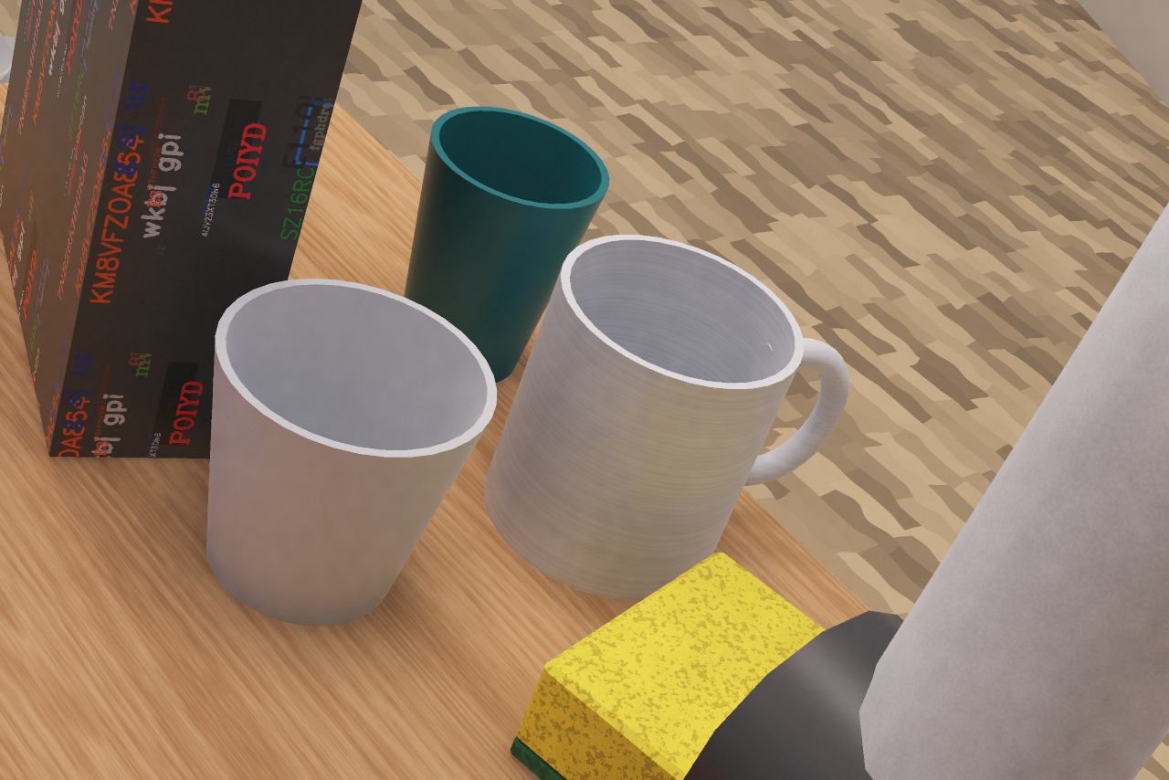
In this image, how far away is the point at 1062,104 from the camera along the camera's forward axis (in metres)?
3.685

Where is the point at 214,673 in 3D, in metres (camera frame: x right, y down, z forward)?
(-0.107, 0.082, 0.570)

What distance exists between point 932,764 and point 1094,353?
92 millimetres

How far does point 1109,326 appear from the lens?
380mm

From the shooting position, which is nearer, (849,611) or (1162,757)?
(849,611)

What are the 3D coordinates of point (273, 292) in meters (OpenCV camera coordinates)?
(-0.094, -0.029, 0.594)

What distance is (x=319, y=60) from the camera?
56.3 cm

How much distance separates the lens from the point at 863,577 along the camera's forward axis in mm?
2319

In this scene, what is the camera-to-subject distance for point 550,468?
2.081 feet

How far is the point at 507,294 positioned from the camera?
2.280 feet

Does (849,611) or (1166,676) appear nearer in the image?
(1166,676)

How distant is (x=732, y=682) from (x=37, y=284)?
26.2 centimetres

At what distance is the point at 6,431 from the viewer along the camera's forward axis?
626 mm

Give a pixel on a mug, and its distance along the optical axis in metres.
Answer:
(639,435), 0.613 metres

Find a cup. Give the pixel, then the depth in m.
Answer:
[494,235], 0.677 m

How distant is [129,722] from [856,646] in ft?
0.713

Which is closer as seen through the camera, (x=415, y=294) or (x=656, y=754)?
(x=656, y=754)

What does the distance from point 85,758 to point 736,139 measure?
2.687 metres

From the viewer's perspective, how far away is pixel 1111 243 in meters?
3.265
